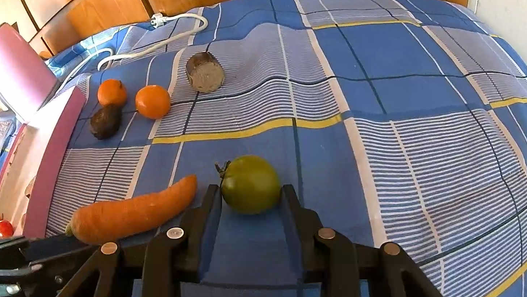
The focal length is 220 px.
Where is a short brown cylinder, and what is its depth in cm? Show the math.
Pixel: (205, 72)
Endpoints: (189, 83), (219, 63)
Size in pixels = √((219 − 189)² + (83 − 63)²) = 36 px
Real size ≈ 3.4 cm
Depth = focal length × real size / size in pixels = 220 × 3.4 / 36 = 20.8 cm
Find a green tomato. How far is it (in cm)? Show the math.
Pixel: (251, 184)
Endpoints: (242, 156), (258, 214)
Size in pixels = √((258 − 242)² + (214 − 156)²) = 60 px
Real size ≈ 3.2 cm
Depth = focal length × real size / size in pixels = 220 × 3.2 / 60 = 11.7 cm
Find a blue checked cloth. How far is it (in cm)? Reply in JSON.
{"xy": [418, 103], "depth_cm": 14.6}
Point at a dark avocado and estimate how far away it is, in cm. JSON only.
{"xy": [106, 121], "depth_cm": 19.9}
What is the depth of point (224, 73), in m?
0.21
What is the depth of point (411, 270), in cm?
5.0
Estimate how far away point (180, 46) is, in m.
0.29
